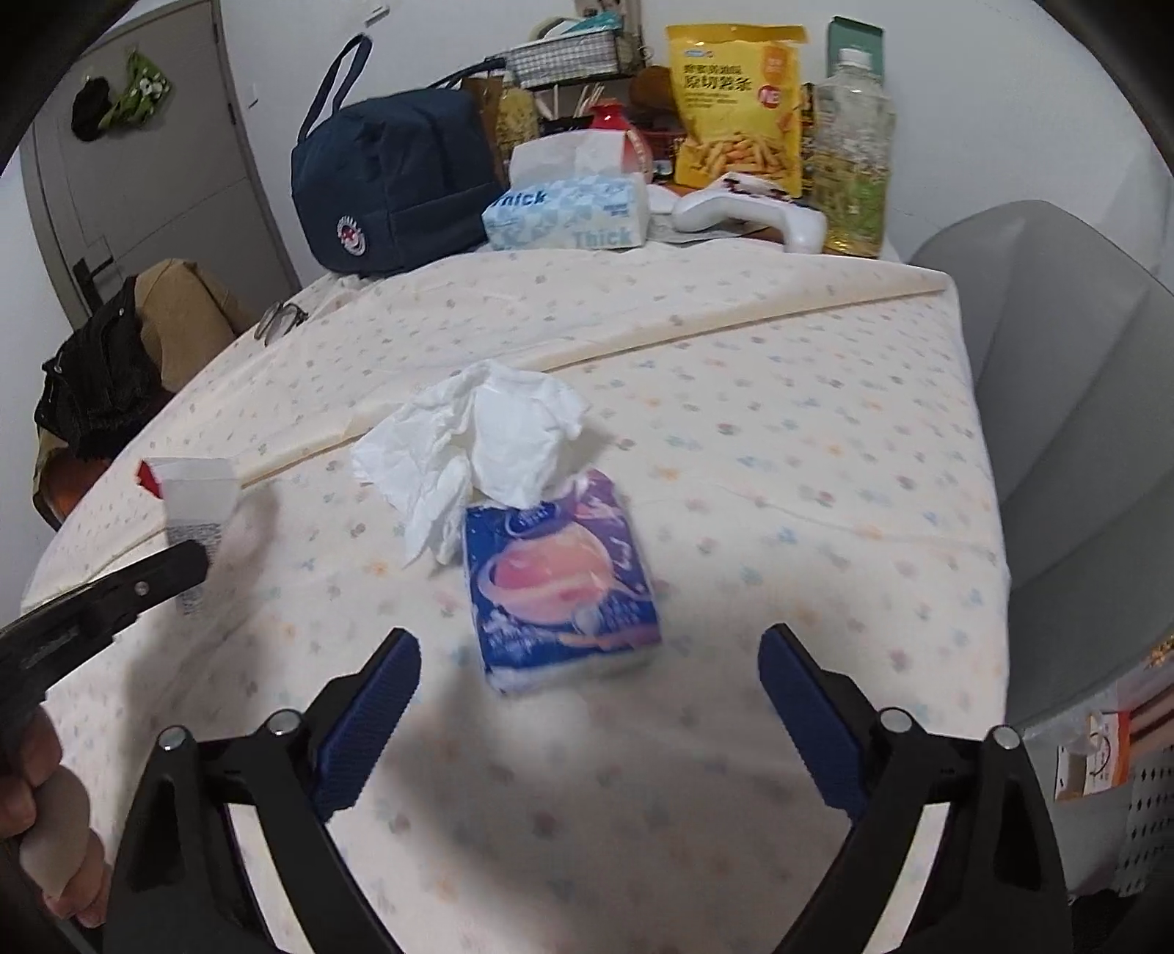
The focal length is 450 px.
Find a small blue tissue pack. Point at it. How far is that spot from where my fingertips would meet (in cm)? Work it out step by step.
Where the fingertips would meet: pixel (591, 627), depth ≈ 12.9 cm
Small blue tissue pack: pixel (558, 588), depth ≈ 13.1 cm
Ahead = object depth − fingertip depth = 13.1 − 12.9 = 0.2 cm
Right of the fingertips ≈ -1.0 cm
Down from the fingertips ≈ -1.1 cm
Straight-line distance = √(ahead² + right² + down²) = √(0.2² + (-1.0)² + (-1.1)²) = 1.5 cm
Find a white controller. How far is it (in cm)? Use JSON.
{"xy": [742, 213], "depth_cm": 34.6}
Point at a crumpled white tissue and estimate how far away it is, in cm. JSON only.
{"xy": [485, 434], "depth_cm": 16.0}
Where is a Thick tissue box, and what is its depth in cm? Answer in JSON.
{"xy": [569, 213], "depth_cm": 31.7}
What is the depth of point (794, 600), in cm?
14.3
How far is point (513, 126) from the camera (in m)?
0.522
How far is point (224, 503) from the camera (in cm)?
16.1
